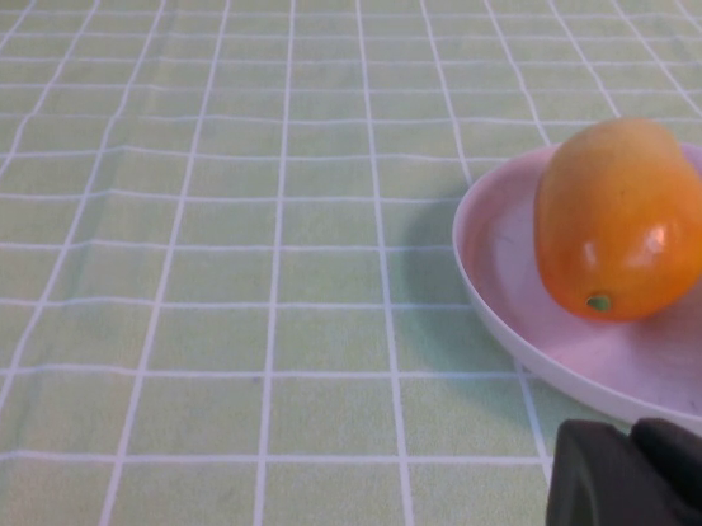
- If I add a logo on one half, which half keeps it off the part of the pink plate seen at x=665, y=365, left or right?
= left
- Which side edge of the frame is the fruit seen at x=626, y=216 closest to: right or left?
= right
